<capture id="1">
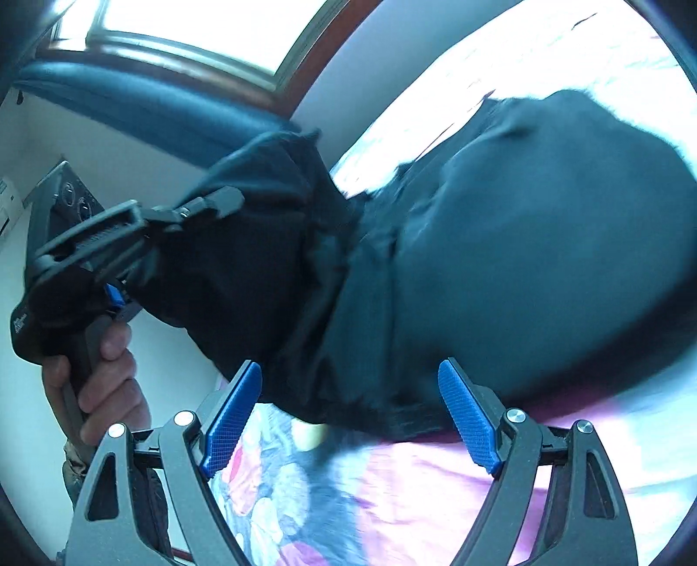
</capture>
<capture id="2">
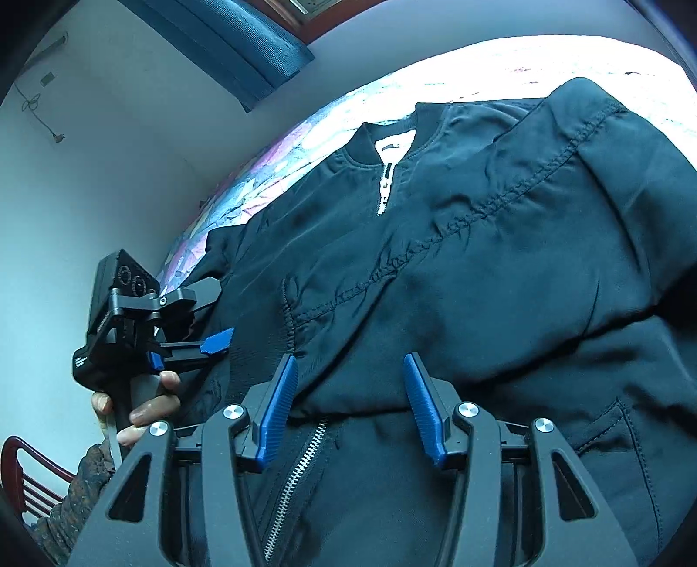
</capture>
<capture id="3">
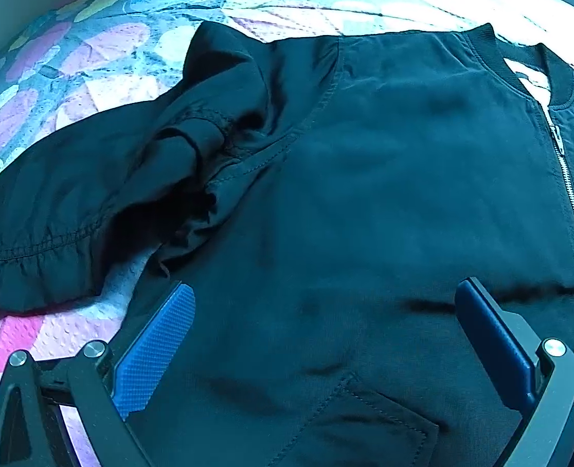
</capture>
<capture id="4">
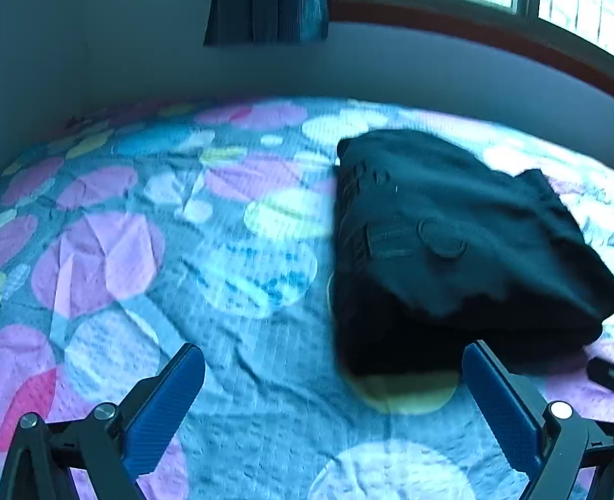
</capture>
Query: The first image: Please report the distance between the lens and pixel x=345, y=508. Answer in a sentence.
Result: I'd say 6.6 inches.
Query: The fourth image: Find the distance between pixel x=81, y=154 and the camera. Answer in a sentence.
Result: Its depth is about 18.9 inches.
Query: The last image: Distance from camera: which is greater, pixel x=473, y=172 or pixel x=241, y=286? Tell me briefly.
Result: Looks like pixel x=473, y=172.
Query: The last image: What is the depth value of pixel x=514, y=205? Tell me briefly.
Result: Roughly 9.6 inches from the viewpoint.
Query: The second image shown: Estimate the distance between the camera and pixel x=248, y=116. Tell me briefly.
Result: Looks like 30.7 inches.
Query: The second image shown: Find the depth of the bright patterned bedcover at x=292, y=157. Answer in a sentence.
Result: That's 18.8 inches.
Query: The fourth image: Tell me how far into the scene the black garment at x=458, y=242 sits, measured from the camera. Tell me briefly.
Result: Maybe 7.5 inches.
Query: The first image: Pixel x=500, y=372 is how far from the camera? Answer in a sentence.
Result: It's 4.2 inches away.
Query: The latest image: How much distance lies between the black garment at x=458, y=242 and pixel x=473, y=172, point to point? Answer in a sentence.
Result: That's roughly 5.6 inches.
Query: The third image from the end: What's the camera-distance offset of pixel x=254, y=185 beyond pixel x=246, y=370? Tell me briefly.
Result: 13.9 inches, approximately.
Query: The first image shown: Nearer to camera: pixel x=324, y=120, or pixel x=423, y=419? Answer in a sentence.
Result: Pixel x=423, y=419 sits closer.
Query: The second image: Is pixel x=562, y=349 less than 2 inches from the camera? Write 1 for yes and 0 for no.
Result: 0
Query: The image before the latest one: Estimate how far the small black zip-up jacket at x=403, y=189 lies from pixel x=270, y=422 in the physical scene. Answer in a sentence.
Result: My estimate is 5.6 inches.
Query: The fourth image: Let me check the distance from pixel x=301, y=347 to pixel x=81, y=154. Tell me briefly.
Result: Around 22.7 inches, point to point.
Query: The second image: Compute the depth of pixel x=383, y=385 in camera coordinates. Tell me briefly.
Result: Estimated at 4.8 inches.
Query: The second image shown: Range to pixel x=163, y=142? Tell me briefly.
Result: Around 35.4 inches.
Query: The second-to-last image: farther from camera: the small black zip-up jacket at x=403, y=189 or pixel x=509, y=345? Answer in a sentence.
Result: The small black zip-up jacket at x=403, y=189 lies farther out.
